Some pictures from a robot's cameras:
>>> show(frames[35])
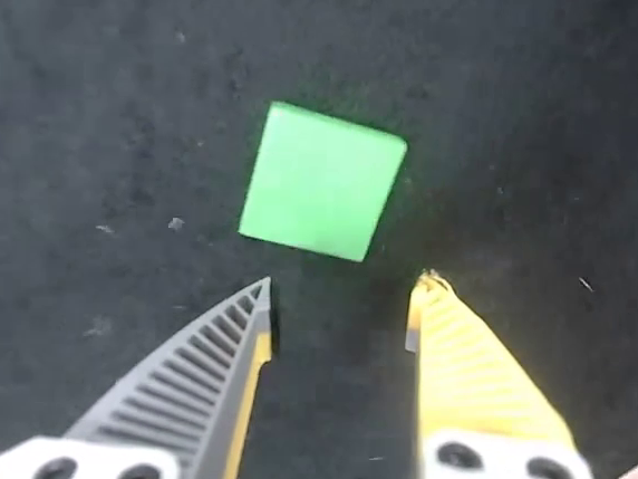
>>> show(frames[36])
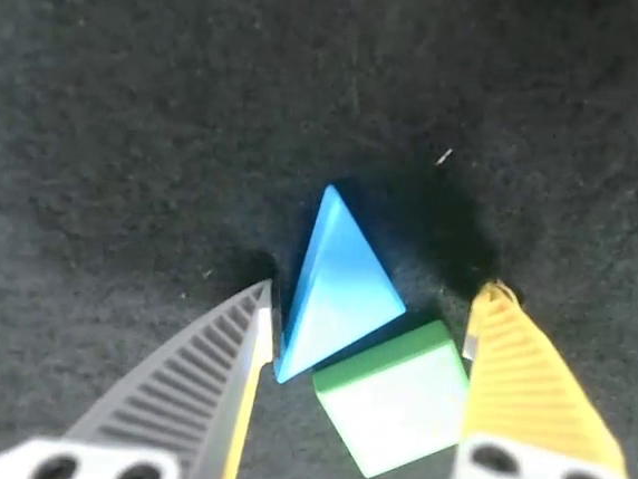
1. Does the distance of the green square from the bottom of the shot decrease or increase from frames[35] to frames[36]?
decrease
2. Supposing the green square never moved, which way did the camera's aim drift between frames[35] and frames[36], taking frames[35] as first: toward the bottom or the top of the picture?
the top
